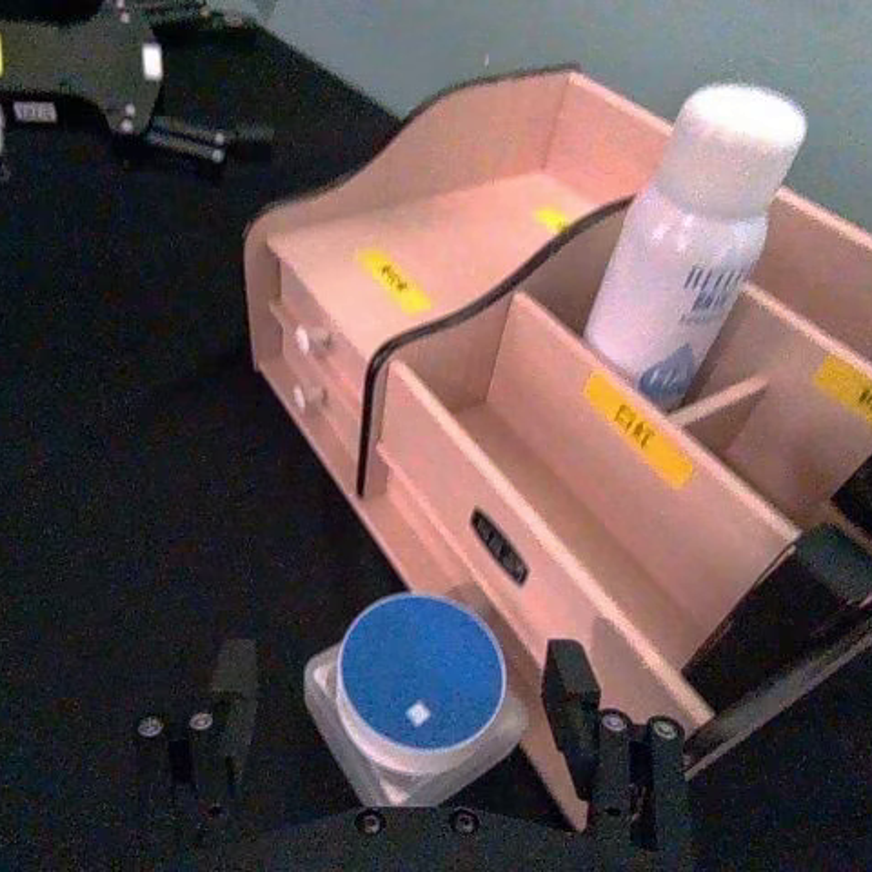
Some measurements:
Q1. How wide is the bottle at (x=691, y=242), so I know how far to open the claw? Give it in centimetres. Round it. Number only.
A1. 4

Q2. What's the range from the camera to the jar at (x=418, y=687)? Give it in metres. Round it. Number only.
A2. 0.22

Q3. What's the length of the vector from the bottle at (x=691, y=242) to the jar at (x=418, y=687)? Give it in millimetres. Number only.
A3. 160

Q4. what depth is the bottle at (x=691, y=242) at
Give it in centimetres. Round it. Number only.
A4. 22

